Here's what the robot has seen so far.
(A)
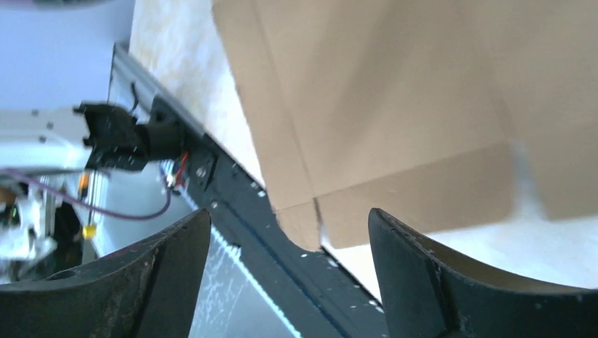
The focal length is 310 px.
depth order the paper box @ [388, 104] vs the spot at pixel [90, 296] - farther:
the paper box @ [388, 104]
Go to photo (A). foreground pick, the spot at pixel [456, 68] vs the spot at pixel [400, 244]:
the spot at pixel [400, 244]
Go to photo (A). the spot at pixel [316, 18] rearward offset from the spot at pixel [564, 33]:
121 mm
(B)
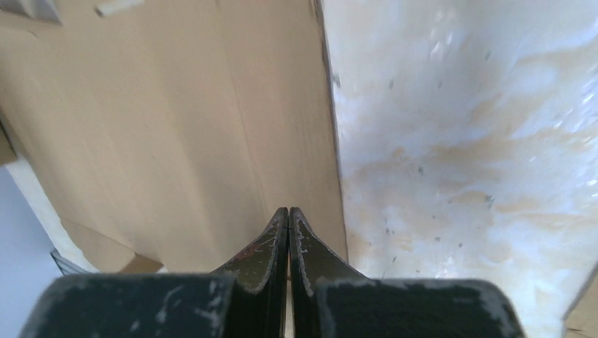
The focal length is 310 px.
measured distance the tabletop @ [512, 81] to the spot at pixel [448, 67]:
22 mm
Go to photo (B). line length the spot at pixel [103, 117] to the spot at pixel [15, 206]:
563 mm
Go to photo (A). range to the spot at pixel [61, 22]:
571 mm
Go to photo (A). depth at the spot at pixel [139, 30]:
574 mm
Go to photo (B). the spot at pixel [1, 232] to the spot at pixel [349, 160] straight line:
803 mm
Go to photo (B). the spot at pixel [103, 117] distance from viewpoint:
287 mm
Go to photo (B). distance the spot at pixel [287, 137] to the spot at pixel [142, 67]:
126 mm
